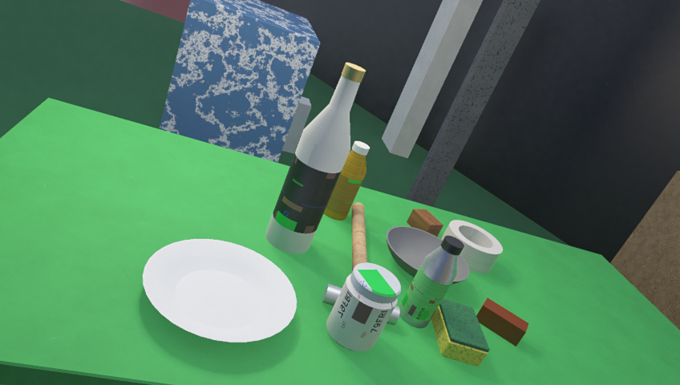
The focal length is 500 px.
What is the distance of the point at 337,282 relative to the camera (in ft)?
2.51

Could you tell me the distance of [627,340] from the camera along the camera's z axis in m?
0.96

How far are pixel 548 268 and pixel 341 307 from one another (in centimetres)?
68.3

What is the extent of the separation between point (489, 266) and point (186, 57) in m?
1.27

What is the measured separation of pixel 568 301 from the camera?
1.01 m

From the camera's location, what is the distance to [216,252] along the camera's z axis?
691 millimetres

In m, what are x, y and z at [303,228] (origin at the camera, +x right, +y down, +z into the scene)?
(-0.056, 0.056, 0.770)

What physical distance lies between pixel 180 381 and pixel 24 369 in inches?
5.52

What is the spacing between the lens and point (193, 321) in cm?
57.6

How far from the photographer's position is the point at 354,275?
61.8 centimetres

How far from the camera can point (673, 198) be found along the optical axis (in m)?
2.24

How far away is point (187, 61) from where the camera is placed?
1.73 metres

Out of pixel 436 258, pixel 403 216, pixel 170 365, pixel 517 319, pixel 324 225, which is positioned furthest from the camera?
pixel 403 216

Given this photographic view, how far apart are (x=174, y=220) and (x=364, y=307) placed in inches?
12.85

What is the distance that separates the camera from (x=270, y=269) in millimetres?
695

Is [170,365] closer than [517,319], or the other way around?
[170,365]

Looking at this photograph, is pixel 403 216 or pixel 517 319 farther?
pixel 403 216

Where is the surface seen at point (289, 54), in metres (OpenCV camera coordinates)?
(-0.179, -0.490, 1.773)

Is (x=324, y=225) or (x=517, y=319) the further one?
(x=324, y=225)

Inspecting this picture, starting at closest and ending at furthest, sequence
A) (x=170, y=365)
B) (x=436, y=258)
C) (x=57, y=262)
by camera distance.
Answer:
(x=170, y=365)
(x=57, y=262)
(x=436, y=258)

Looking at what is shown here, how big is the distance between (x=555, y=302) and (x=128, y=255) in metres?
0.79

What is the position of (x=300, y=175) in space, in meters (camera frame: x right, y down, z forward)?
(-0.059, -0.025, 0.736)

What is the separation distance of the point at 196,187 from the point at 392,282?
40.6cm
